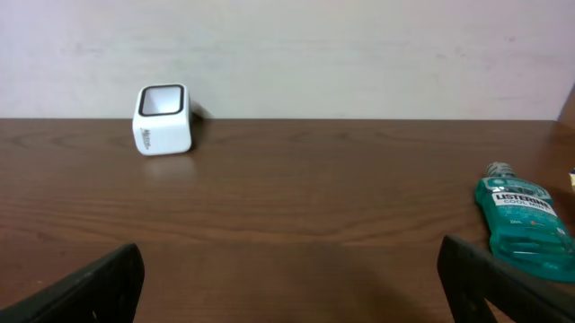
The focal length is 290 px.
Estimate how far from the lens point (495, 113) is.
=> about 57.0 cm
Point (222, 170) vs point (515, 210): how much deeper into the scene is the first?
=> about 13.2 cm
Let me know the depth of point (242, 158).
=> about 46.7 cm
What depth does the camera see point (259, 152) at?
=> about 48.0 cm
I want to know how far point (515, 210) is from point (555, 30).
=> about 39.6 cm
